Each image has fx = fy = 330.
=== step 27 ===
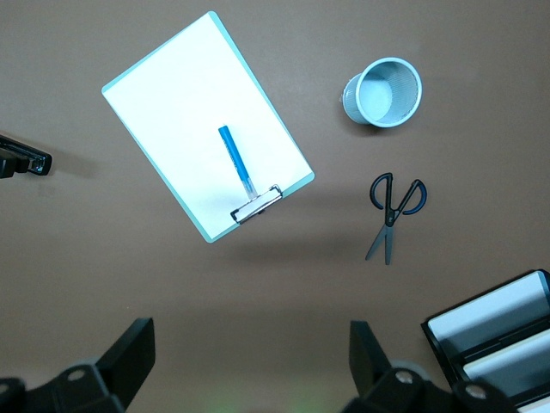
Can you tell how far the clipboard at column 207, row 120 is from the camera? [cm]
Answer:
Close to 54.4 cm.
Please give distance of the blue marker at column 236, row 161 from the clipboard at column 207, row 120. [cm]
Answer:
8.3 cm or so.
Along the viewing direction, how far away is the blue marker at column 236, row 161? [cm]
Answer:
I'd say 54.4 cm.
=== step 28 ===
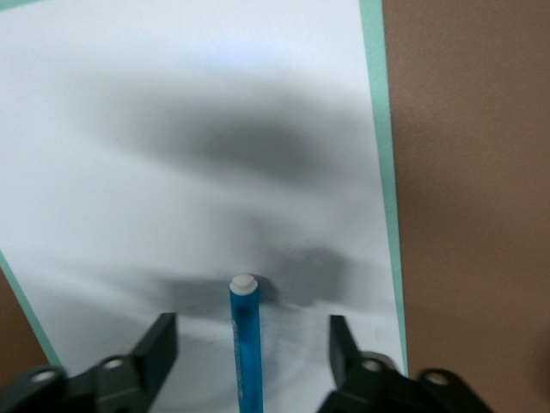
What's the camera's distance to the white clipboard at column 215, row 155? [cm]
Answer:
I'd estimate 16.6 cm.
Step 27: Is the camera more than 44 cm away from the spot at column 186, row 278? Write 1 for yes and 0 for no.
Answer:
1
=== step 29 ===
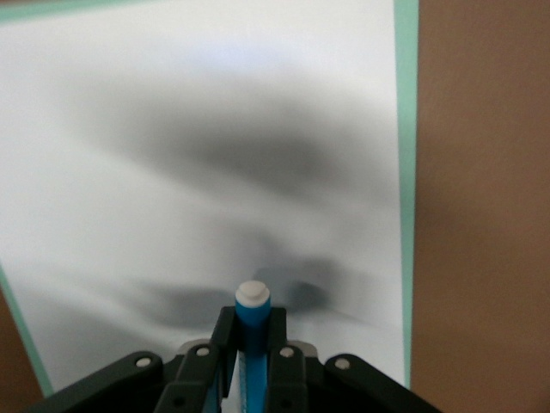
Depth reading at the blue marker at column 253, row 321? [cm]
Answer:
Depth: 14.2 cm.
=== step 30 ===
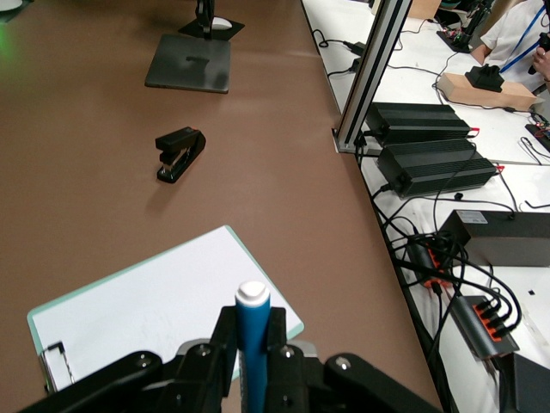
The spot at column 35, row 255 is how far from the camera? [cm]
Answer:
The spot at column 35, row 255 sits about 49.4 cm away.
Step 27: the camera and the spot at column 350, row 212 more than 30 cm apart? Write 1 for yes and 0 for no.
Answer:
1
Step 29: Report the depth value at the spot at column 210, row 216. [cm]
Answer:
It's 16.6 cm away.
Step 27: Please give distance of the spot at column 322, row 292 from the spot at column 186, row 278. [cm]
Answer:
25.1 cm
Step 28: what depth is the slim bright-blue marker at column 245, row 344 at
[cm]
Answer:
Somewhere near 18.7 cm.
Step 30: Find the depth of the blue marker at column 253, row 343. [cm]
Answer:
Close to 14.3 cm.
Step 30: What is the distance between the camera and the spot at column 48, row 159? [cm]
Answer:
The depth is 62.6 cm.
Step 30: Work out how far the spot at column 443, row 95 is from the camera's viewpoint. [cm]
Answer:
Roughly 110.6 cm.
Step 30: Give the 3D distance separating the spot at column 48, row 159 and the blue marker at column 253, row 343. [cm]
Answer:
Approximately 66.0 cm.
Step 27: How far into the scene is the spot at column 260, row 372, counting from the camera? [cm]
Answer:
It's 64.6 cm away.
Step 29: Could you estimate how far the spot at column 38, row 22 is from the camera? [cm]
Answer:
About 14.2 cm from the camera.
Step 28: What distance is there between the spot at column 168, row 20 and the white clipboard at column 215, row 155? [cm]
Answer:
Around 6.3 cm.
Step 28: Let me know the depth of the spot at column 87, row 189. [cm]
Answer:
Its depth is about 17.2 cm.
